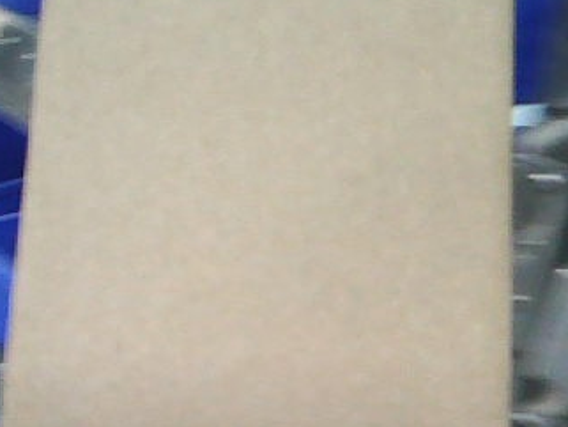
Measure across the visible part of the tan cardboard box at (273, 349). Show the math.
True size ≈ 4.9 cm
Edge pixels: (11, 347), (508, 351)
Size in the image = √((508 − 11)² + (351 − 347)²) = 497 px
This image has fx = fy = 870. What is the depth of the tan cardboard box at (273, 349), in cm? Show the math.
Distance from the camera = focal length × true size ÷ size in the image = 870 × 4.9 ÷ 497 = 8.6 cm
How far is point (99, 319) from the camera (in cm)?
8.6
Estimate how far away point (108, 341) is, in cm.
8.6
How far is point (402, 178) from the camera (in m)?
0.09
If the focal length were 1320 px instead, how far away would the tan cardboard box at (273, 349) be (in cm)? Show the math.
Distance from the camera = focal length × true size ÷ size in the image = 1320 × 4.9 ÷ 497 = 13.0 cm
